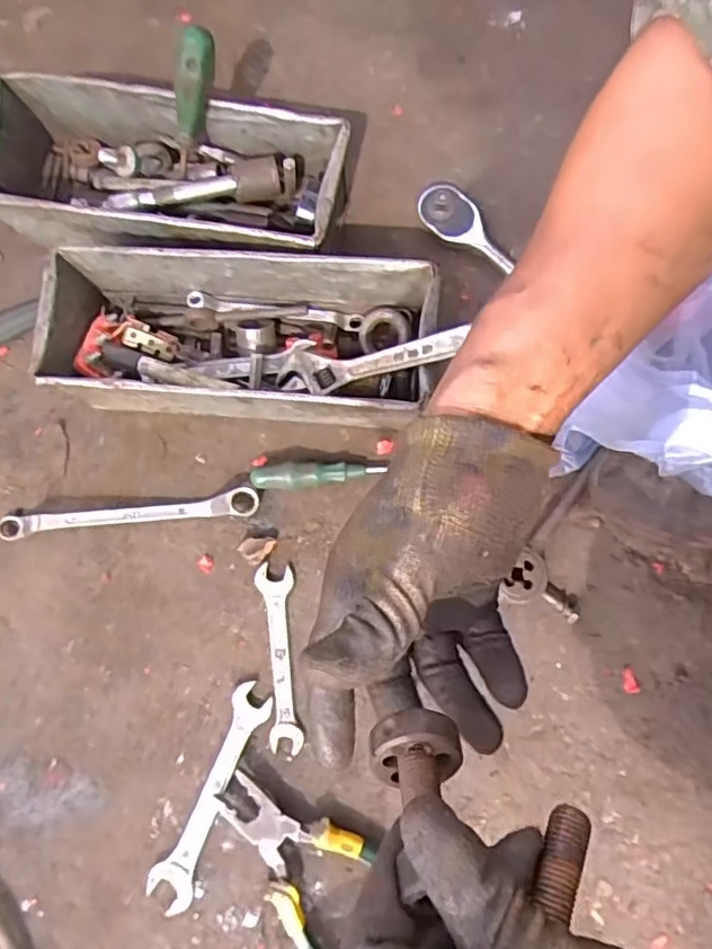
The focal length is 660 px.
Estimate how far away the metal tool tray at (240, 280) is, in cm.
56.0
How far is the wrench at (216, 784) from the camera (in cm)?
52.7
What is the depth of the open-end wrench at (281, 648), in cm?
55.0
